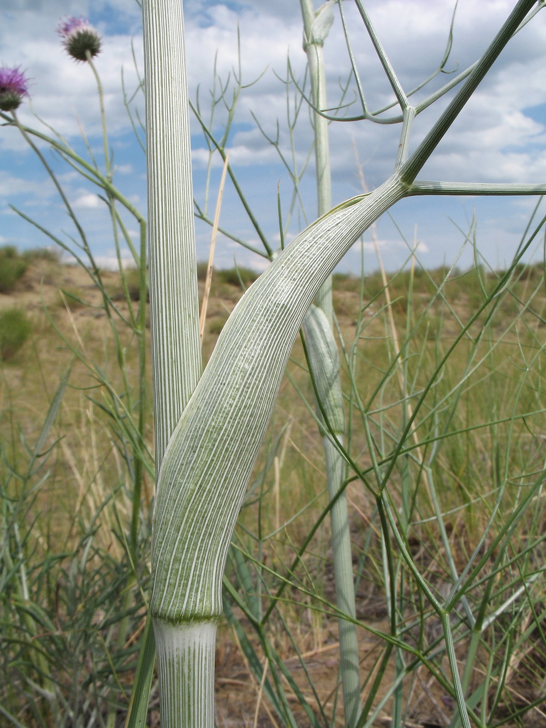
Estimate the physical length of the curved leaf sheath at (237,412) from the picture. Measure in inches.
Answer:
4.7 in
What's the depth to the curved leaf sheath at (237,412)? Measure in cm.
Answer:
17.1 cm
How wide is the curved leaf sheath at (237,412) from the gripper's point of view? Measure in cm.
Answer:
1.9 cm
